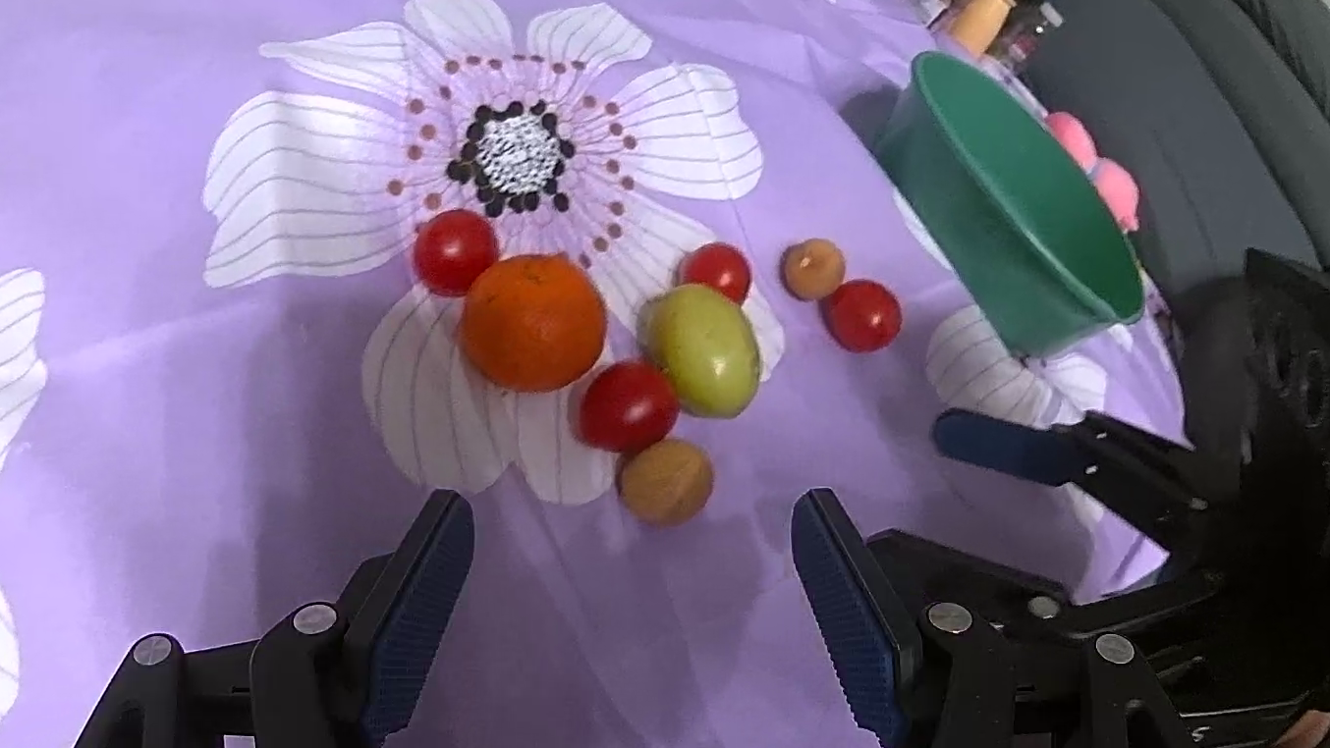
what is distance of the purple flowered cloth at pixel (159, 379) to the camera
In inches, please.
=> 4.8 in.
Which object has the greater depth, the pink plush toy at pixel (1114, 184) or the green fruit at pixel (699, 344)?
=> The pink plush toy.
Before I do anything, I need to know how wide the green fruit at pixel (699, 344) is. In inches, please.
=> 1.2 in.
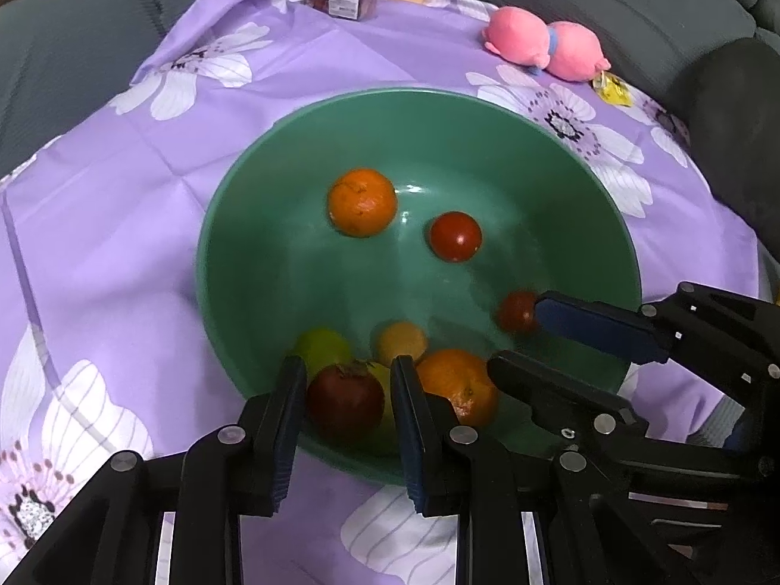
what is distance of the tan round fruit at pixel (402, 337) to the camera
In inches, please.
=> 7.0 in.
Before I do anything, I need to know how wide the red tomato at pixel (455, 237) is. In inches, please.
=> 1.2 in.
